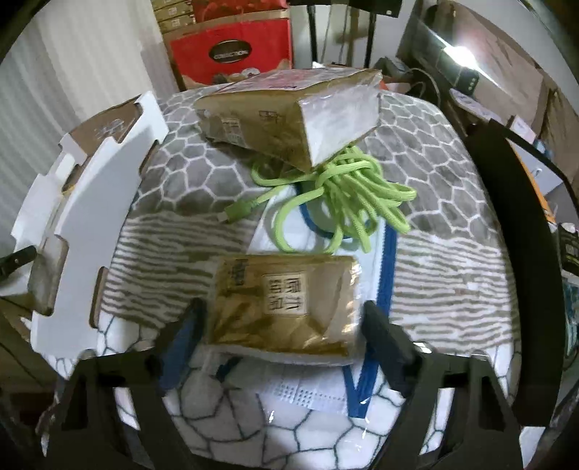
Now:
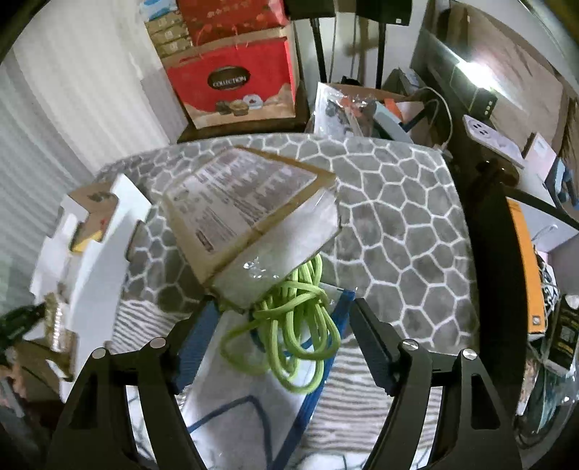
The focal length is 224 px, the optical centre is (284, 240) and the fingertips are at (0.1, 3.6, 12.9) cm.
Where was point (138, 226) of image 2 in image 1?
[154, 146]
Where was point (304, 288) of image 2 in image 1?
[361, 158]
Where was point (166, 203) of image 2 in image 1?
[208, 100]
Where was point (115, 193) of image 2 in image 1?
[140, 103]
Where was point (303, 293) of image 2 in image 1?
[362, 160]
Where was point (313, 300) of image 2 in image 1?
[371, 169]
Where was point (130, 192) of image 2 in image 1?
[153, 109]
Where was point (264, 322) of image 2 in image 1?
[330, 182]
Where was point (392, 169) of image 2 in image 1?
[400, 108]
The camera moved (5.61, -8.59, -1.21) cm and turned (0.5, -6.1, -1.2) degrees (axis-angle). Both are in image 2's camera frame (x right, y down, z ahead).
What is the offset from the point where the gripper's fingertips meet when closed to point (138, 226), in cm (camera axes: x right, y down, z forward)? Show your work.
Match in image 1: (154, 146)
Lens distortion: too large to triangulate
Estimated depth ≈ 22.2 cm
Right of the camera ≈ -17.2 cm
Down from the camera ≈ -1.6 cm
From the fingertips = (right, down, depth) − fingertips = (-17.2, -1.6, 22.2) − (0.1, 3.6, 12.9) = (-17.3, -5.2, 9.3) cm
Between the fingers? no
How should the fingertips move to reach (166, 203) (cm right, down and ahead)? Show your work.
Match in image 1: (208, 100)
Lens distortion: too large to triangulate
Estimated depth ≈ 17.3 cm
Right of the camera ≈ -10.3 cm
Down from the camera ≈ -3.2 cm
From the fingertips = (right, down, depth) − fingertips = (-10.3, -3.2, 17.3) − (0.1, 3.6, 12.9) = (-10.4, -6.8, 4.4) cm
Between the fingers? no
